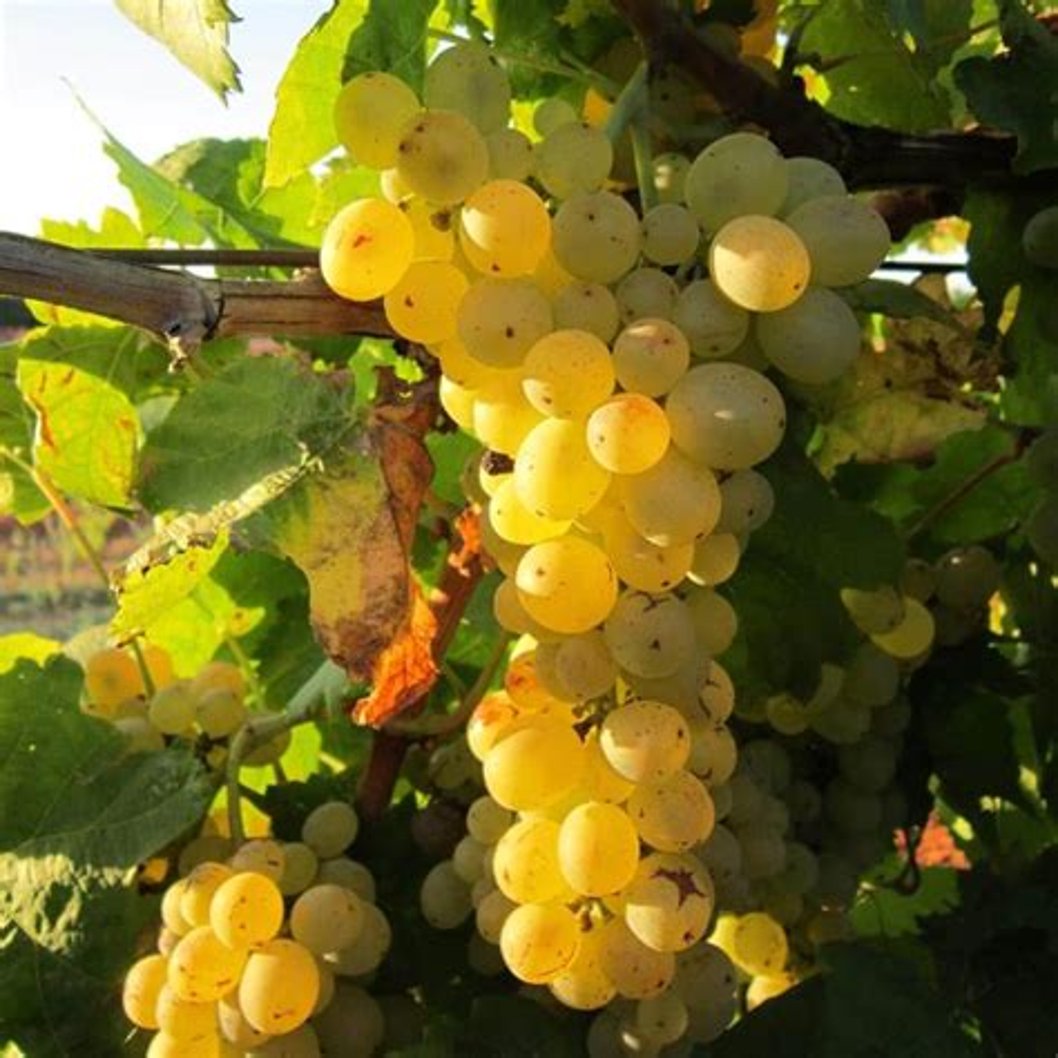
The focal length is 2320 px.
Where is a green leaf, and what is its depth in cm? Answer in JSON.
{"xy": [237, 434], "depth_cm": 40.5}
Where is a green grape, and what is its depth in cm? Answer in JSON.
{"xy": [726, 416], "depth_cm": 35.7}
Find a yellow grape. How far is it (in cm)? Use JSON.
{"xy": [670, 902], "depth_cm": 37.8}
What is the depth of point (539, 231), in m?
0.371
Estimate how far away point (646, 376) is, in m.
0.361
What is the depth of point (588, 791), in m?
0.392
